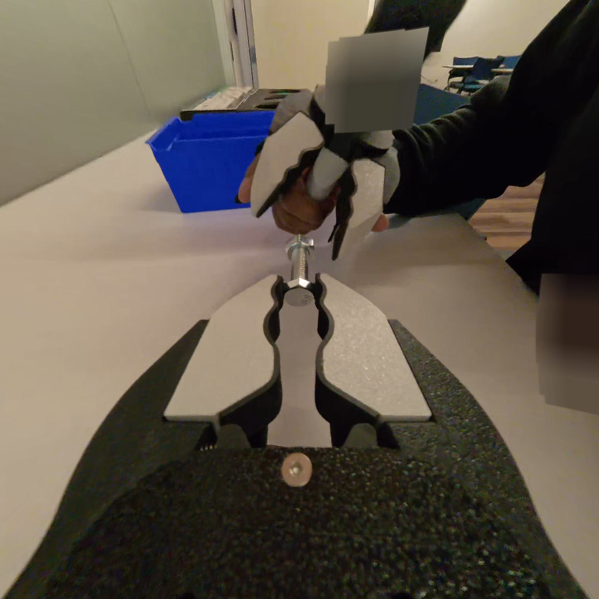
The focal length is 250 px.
the spot at [470, 269] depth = 29.4 centimetres
spatial distance the spot at [460, 293] to the spot at [132, 283] = 35.4 centimetres
the spot at [132, 283] depth estimate = 27.7 centimetres
the spot at [328, 583] depth estimate = 3.7 centimetres
farther of the spot at [148, 421] and the spot at [9, 484] = the spot at [9, 484]
depth of the spot at [39, 92] = 49.1 centimetres
sensor-to-spot at [460, 293] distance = 26.3 centimetres
